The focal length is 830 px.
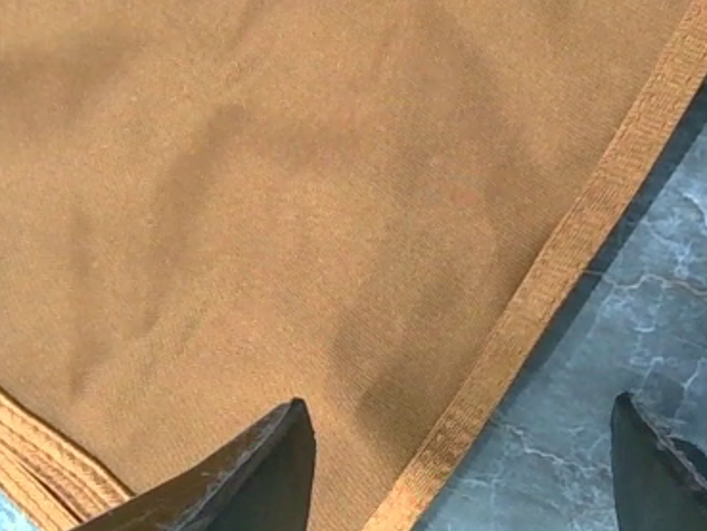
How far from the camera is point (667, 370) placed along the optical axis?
0.470ft

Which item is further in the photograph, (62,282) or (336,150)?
(62,282)

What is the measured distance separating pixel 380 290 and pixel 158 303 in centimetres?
5.5

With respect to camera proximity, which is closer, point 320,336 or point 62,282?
point 320,336

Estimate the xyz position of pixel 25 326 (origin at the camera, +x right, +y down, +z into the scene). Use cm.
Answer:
(-7.8, 1.5, 21.1)

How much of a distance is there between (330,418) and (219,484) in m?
0.072

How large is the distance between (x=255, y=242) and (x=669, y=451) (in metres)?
0.098

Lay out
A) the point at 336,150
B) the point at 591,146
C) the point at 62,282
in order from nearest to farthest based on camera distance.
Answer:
the point at 591,146
the point at 336,150
the point at 62,282

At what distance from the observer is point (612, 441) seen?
14.9 centimetres

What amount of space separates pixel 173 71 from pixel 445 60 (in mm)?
60

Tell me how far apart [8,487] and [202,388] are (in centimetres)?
7.0

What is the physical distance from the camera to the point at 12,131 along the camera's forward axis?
20.3 cm

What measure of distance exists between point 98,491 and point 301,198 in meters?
0.091

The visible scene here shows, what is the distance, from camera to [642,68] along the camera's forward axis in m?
0.135

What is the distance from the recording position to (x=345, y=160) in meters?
0.166

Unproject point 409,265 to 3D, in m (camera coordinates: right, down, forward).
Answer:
(0.011, 0.000, 0.161)

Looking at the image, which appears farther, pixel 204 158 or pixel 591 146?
pixel 204 158

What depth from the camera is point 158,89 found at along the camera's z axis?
184 millimetres

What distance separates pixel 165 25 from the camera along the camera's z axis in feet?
0.593

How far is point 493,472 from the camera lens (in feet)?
0.529

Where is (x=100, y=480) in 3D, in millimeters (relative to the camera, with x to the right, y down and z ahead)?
(-60, 52, 205)

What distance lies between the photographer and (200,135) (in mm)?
181

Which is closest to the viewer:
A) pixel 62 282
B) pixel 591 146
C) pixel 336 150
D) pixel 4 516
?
pixel 591 146
